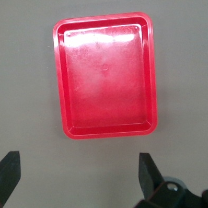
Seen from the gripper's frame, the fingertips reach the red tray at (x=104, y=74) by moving 1.6 inches to the right, 1.4 inches up and 16.5 inches forward.
